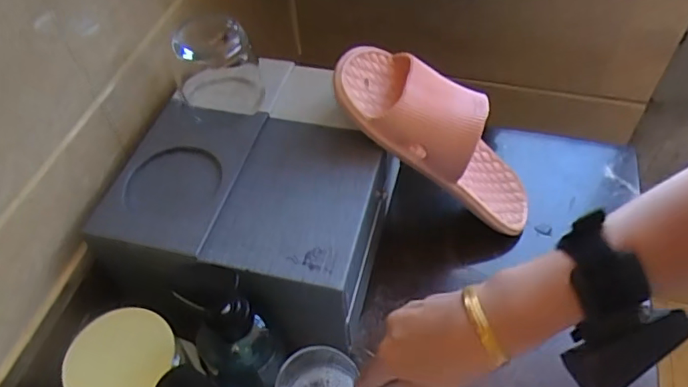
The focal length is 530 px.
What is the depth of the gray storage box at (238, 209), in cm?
51.6
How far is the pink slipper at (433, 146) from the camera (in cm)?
52.4
